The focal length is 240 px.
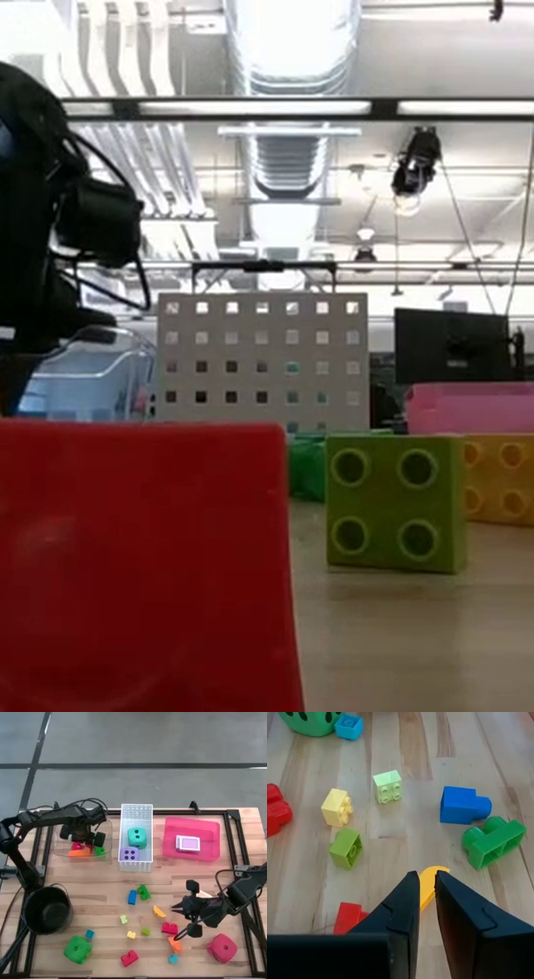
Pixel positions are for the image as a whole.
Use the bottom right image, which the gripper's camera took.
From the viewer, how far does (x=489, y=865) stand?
269 millimetres

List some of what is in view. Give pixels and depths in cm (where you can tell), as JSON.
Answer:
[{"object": "green brick", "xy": [493, 839], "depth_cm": 24.8}, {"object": "blue brick", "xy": [464, 804], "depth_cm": 27.4}, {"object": "yellow-orange brick", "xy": [429, 882]}]

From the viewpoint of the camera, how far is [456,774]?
0.345 m

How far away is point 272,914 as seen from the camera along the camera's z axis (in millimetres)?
242

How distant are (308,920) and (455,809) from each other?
0.641ft

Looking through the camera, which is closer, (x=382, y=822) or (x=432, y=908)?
(x=432, y=908)

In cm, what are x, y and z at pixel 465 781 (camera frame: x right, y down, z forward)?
(9.2, -9.0, 33.7)

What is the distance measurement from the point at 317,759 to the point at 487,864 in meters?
0.280

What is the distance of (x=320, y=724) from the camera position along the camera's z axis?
14.31 inches

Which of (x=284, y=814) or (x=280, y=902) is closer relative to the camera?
(x=280, y=902)

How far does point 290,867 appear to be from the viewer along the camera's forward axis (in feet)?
0.880

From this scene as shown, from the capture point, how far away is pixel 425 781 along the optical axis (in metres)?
0.336

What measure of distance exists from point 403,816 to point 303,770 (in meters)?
0.163

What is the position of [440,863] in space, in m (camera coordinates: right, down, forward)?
(0.045, 0.019, 0.271)

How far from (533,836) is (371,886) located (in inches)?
7.99

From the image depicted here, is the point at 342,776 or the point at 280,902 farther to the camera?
the point at 342,776

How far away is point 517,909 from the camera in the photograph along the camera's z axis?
242 mm

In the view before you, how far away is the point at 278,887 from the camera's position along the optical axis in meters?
0.257
